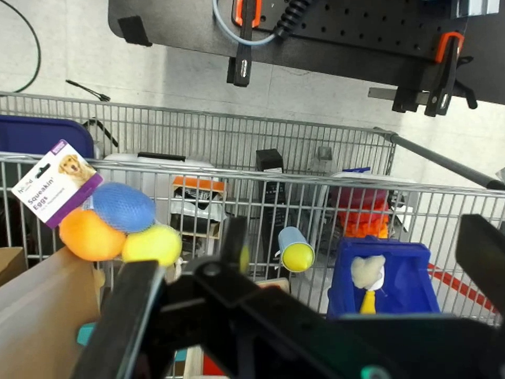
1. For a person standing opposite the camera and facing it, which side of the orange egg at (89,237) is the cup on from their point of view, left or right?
Left.
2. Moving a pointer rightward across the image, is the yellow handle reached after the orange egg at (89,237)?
Yes.
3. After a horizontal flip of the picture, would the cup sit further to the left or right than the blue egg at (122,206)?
Left.
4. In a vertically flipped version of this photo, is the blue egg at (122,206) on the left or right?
Left.
